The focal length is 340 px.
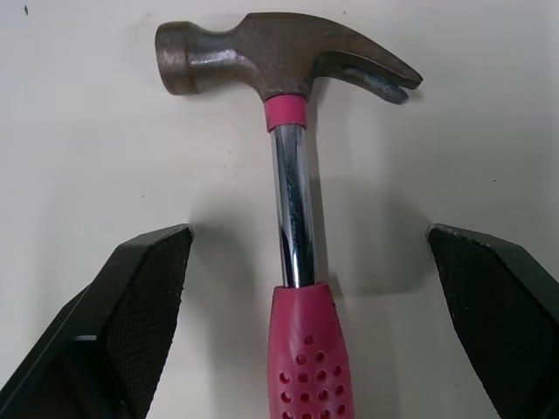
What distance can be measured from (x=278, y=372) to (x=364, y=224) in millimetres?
48

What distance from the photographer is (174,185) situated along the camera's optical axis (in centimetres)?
10.3

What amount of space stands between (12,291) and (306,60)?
0.109 meters

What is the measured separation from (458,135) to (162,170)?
0.297 ft

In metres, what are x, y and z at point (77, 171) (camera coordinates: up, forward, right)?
(0.012, 0.104, -0.063)

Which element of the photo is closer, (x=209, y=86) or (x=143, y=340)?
(x=143, y=340)

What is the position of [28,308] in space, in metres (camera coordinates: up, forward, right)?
(-0.030, 0.101, -0.076)

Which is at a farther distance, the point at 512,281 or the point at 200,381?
the point at 200,381

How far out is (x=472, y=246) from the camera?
7.8cm

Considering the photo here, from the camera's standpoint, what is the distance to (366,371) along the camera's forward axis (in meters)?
0.097

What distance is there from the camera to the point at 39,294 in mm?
101

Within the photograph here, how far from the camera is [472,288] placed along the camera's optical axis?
77mm

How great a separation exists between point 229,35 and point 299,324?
0.079 meters

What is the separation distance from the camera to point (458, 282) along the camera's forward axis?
0.083 metres

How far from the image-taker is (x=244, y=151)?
0.339 ft

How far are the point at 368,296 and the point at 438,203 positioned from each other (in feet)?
0.114

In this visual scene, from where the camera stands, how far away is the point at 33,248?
10.2 centimetres

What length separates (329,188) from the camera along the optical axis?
0.102 meters

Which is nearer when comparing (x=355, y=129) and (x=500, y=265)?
(x=500, y=265)

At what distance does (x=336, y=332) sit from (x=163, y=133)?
0.250 ft

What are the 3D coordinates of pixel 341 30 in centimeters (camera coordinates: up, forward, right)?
(4.9, 9.2, 1.6)
